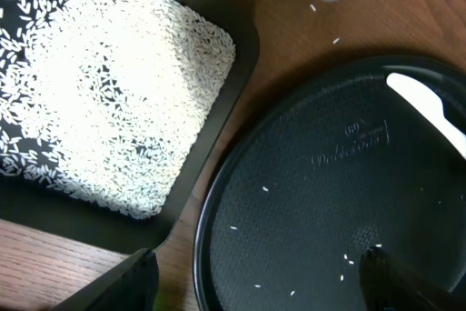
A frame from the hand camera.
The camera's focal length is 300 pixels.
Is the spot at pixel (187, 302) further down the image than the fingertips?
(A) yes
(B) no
A
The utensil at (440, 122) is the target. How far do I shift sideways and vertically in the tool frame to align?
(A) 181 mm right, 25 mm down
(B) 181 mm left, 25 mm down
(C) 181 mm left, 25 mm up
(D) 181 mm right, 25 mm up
A
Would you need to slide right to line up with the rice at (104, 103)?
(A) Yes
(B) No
B
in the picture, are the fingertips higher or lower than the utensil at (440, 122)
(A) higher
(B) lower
B
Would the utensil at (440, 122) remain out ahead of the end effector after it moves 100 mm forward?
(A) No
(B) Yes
B
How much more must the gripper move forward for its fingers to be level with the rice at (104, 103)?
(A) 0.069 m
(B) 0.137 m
B
